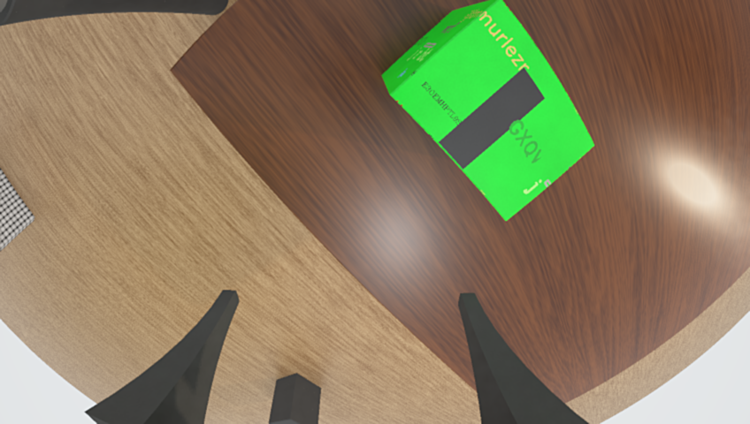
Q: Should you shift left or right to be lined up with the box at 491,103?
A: Right.
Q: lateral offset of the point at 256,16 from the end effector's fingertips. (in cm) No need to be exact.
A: Left by 8 centimeters.
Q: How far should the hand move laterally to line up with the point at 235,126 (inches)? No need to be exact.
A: Left by 4 inches.
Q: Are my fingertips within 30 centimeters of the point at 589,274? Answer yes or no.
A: No.
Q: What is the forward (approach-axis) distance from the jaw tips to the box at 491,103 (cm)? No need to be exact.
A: 8 centimeters.
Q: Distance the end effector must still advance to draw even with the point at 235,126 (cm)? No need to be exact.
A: 18 centimeters.
